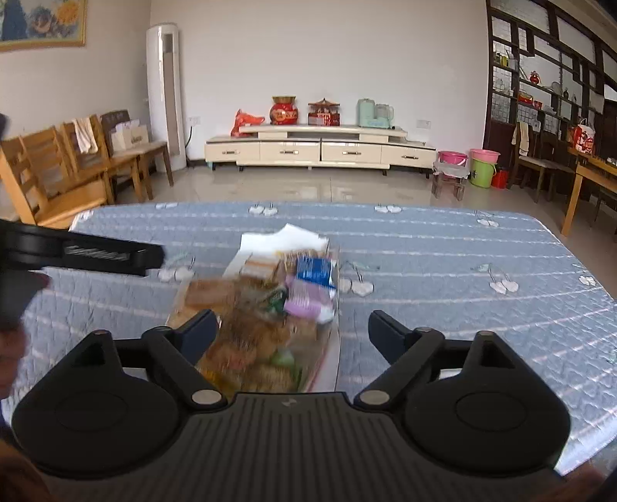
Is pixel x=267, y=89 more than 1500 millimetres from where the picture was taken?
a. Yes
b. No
a
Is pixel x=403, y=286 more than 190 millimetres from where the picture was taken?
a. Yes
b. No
a
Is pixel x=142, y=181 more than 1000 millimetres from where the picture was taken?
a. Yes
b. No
a
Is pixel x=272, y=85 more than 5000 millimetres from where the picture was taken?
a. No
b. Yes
a
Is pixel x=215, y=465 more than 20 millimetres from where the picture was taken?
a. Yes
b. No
a
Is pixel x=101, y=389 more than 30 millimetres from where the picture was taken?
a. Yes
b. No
a
